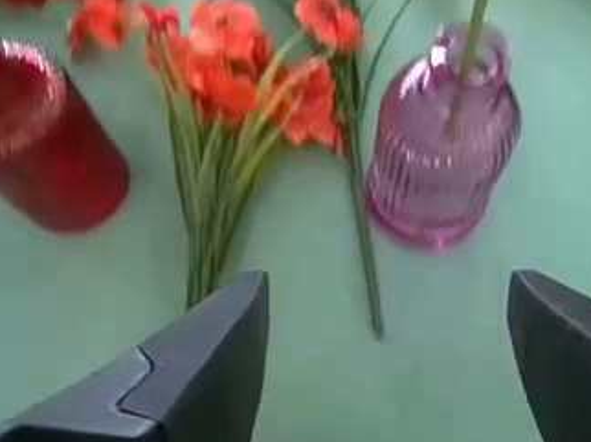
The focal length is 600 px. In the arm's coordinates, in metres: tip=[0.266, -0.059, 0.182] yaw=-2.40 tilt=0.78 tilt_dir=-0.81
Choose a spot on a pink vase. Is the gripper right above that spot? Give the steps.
Pink vase: pixel (443, 151)
Spot straight below the gripper: (379, 406)
Offset right in the image ~ 0.026 m
Offset up in the image ~ 0.092 m
Image right, in the arm's axes = (cos(yaw), sin(yaw)) = (cos(-2.40), sin(-2.40)) = (-0.737, -0.675)
Image up, in the arm's axes = (-sin(yaw), cos(yaw)) = (0.675, -0.737)
Move = offset right * image right + offset up * image up = 0.026 * (-0.737, -0.675) + 0.092 * (0.675, -0.737) = (0.043, -0.085) m
New position = tip + move = (0.266, -0.059) + (0.043, -0.085) = (0.309, -0.144) m
Distance to move = sqrt(0.043**2 + (-0.085)**2) = 0.095 m
Lined up (within 0.02 m)? 0.095 >= 0.02, so no
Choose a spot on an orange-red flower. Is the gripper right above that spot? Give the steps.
Orange-red flower: pixel (333, 22)
Spot straight below the gripper: (379, 406)
Offset right in the image ~ -0.023 m
Offset up in the image ~ 0.196 m
Image right, in the arm's axes = (cos(yaw), sin(yaw)) = (cos(-2.40), sin(-2.40)) = (-0.737, -0.675)
Image up, in the arm's axes = (-sin(yaw), cos(yaw)) = (0.675, -0.737)
Move = offset right * image right + offset up * image up = -0.023 * (-0.737, -0.675) + 0.196 * (0.675, -0.737) = (0.149, -0.129) m
New position = tip + move = (0.266, -0.059) + (0.149, -0.129) = (0.415, -0.188) m
Distance to move = sqrt(0.149**2 + (-0.129)**2) = 0.197 m
Lined up (within 0.02 m)? 0.197 >= 0.02, so no
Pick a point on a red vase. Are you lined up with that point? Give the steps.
Red vase: pixel (13, 121)
Spot straight below the gripper: (379, 406)
Offset right in the image ~ -0.149 m
Offset up in the image ~ 0.100 m
Image right, in the arm's axes = (cos(yaw), sin(yaw)) = (cos(-2.40), sin(-2.40)) = (-0.737, -0.675)
Image up, in the arm's axes = (-sin(yaw), cos(yaw)) = (0.675, -0.737)
Move = offset right * image right + offset up * image up = -0.149 * (-0.737, -0.675) + 0.100 * (0.675, -0.737) = (0.177, 0.027) m
New position = tip + move = (0.266, -0.059) + (0.177, 0.027) = (0.443, -0.032) m
Distance to move = sqrt(0.177**2 + 0.027**2) = 0.179 m
Lined up (within 0.02 m)? 0.179 >= 0.02, so no
